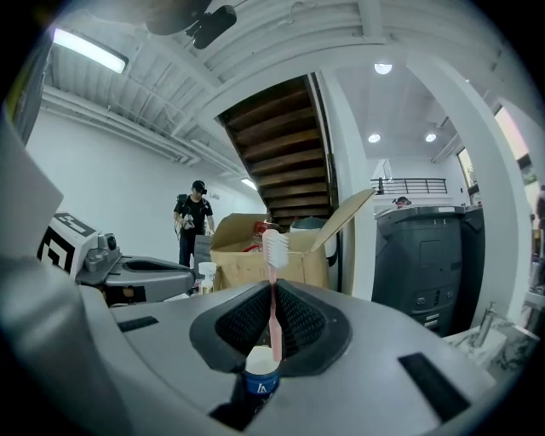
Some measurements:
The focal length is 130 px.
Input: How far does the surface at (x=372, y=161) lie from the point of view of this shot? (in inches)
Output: 197.8
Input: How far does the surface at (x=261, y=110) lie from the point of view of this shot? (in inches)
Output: 51.4
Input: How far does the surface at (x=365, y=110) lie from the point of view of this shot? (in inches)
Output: 102.2
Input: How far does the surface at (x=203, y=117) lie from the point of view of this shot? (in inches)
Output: 51.1
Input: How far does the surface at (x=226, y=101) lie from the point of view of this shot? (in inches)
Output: 44.4
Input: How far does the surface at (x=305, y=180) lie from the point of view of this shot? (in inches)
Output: 76.6
